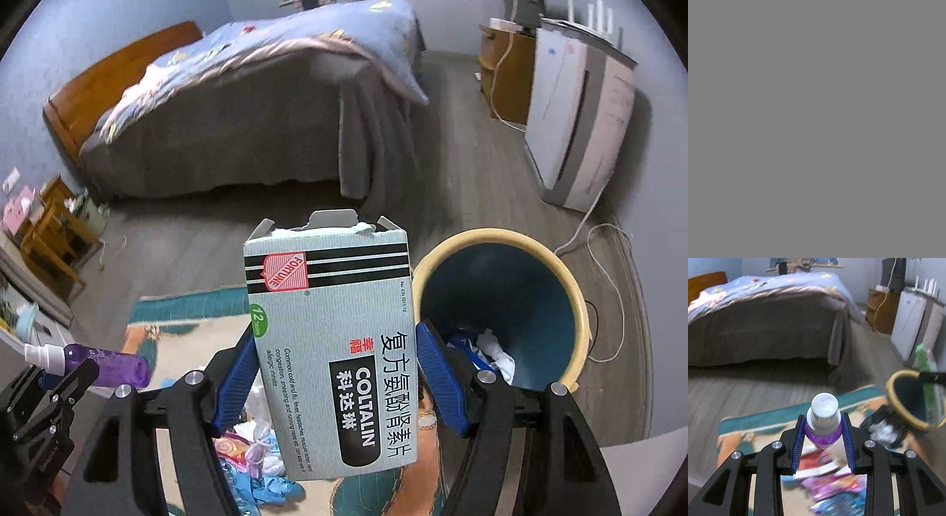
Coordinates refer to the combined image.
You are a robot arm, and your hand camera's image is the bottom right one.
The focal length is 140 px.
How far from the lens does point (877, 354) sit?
3.447 ft

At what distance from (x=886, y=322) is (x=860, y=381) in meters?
0.97

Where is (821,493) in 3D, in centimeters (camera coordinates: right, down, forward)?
(0.5, 21.0, 21.3)

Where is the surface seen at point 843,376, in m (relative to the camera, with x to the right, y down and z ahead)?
(0.164, -0.063, 0.844)

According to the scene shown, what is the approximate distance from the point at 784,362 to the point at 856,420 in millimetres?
729

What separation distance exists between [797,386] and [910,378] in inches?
22.74

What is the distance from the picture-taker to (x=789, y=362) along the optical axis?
0.94 m

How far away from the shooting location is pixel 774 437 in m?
0.32

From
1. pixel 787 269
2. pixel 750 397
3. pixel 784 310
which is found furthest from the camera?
pixel 787 269

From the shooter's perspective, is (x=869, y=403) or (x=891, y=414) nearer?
(x=891, y=414)

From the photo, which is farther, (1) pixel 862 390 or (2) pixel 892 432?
(1) pixel 862 390

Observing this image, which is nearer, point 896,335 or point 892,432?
point 892,432

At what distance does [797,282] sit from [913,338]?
0.85 meters

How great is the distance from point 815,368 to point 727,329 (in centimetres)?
62.7

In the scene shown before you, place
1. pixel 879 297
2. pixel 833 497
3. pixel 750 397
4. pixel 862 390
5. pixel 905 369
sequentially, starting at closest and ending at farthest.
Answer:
pixel 833 497 < pixel 862 390 < pixel 750 397 < pixel 905 369 < pixel 879 297

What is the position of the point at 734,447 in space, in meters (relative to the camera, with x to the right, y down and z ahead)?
(-0.215, 0.156, 0.287)

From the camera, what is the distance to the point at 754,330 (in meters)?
0.65

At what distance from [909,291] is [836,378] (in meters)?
0.91

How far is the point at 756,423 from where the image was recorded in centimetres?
33.7

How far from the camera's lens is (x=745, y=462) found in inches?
2.50

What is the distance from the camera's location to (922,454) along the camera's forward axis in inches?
10.19

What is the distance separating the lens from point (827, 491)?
215mm

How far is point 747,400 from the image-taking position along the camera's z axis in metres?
0.70
